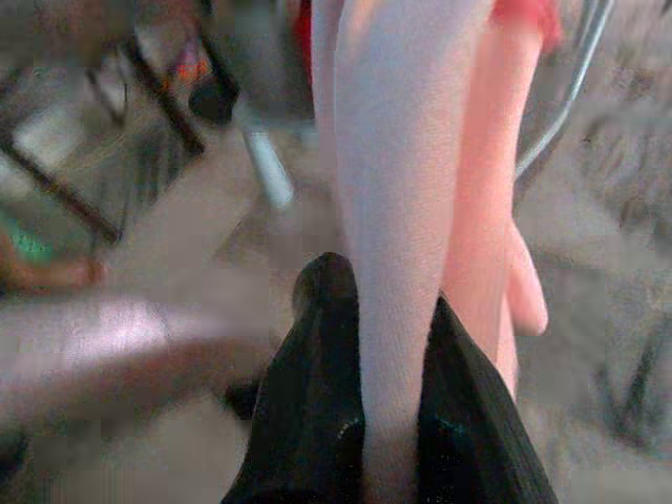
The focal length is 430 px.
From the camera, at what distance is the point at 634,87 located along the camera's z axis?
1.017 m

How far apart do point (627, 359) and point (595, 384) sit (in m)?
0.072

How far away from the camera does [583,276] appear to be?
2.675 feet

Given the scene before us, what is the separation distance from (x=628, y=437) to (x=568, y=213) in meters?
0.433

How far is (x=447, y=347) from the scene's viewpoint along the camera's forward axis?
6.3 centimetres

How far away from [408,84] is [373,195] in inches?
0.64

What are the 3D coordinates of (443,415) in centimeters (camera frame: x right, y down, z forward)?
(1.4, 2.2, 5.5)

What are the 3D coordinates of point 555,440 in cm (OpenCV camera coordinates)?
(35.1, 31.1, 67.7)

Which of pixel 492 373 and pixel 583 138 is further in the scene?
pixel 583 138

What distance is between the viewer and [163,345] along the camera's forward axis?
13.15 inches

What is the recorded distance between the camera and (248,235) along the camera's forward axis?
1.050m

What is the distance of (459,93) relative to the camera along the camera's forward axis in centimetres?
6.2

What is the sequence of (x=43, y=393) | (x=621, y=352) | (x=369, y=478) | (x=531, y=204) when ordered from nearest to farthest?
(x=369, y=478) → (x=43, y=393) → (x=621, y=352) → (x=531, y=204)

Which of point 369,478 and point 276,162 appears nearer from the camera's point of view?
point 369,478

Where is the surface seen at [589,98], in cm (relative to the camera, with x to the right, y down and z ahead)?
(61.7, -35.9, 103.2)

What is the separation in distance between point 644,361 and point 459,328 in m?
0.831

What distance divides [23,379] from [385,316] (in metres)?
0.283

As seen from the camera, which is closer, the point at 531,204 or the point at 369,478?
the point at 369,478

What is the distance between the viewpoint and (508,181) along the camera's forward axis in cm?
9.5

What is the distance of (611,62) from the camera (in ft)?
3.536

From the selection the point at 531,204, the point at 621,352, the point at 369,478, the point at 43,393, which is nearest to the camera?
the point at 369,478

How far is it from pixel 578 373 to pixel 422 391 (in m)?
0.800

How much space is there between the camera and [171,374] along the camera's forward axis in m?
0.339
